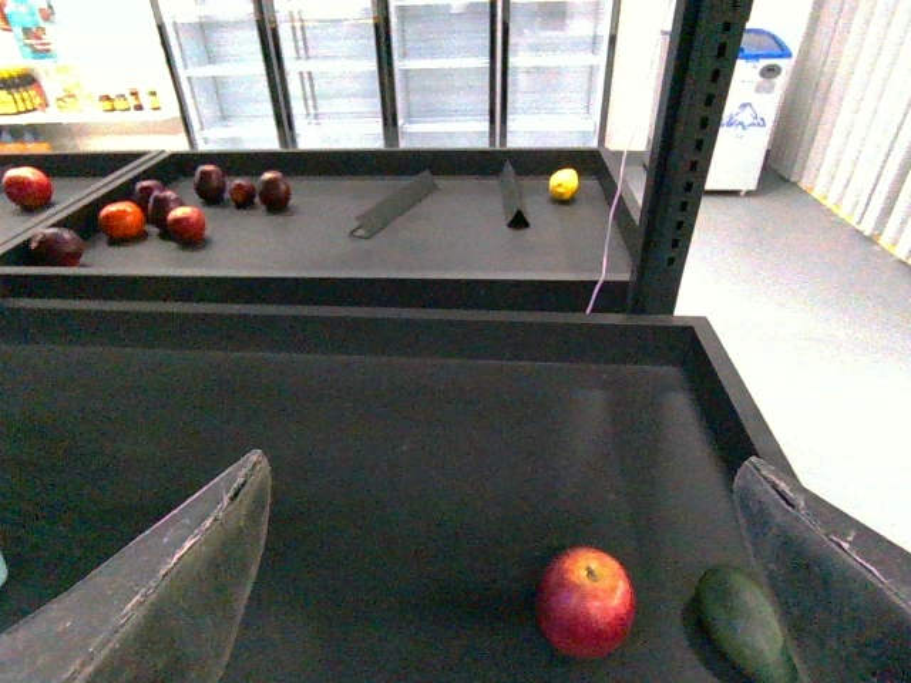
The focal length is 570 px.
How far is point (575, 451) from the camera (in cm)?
66.9
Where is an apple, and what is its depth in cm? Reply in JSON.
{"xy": [587, 598], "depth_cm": 44.7}
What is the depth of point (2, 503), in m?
0.607
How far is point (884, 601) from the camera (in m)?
0.068
